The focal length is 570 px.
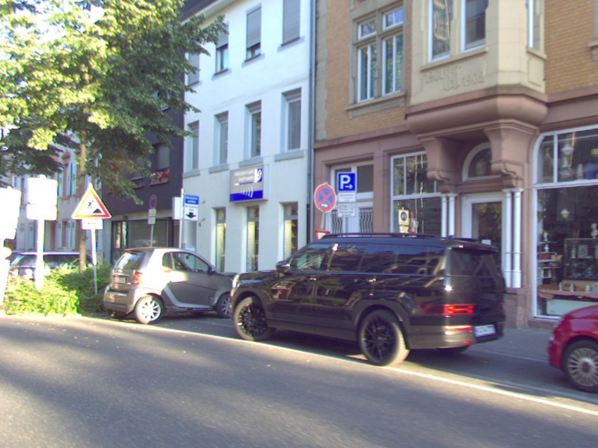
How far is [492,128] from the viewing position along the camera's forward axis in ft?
35.0

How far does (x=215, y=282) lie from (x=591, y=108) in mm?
8438

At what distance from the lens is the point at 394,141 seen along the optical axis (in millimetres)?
14099

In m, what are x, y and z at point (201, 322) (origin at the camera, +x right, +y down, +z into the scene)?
(-2.11, 2.09, 12.77)

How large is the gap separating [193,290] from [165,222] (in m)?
14.5

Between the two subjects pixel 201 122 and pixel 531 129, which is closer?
pixel 531 129

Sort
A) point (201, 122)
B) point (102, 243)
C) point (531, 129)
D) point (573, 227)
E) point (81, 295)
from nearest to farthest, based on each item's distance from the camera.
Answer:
point (531, 129)
point (81, 295)
point (573, 227)
point (201, 122)
point (102, 243)

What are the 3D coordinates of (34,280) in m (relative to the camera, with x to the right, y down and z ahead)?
(-6.68, 1.40, 15.37)

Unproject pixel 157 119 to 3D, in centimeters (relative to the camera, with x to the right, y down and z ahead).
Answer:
(-403, -295, 1714)

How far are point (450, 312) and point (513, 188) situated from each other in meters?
5.17

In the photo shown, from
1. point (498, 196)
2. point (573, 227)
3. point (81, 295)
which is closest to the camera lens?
point (498, 196)

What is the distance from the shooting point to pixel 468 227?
12239mm

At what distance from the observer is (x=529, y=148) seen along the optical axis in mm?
11024

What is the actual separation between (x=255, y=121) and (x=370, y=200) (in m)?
6.86

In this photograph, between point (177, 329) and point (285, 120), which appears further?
point (285, 120)

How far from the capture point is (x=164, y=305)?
12067mm

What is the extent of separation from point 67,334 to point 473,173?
876 cm

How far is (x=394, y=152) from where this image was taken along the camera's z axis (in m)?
14.2

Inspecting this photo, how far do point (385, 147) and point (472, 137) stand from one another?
3060 mm

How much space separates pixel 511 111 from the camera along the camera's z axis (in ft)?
33.7

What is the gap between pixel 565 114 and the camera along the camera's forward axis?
34.4 feet

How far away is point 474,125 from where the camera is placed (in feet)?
35.9

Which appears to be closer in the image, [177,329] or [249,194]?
[177,329]
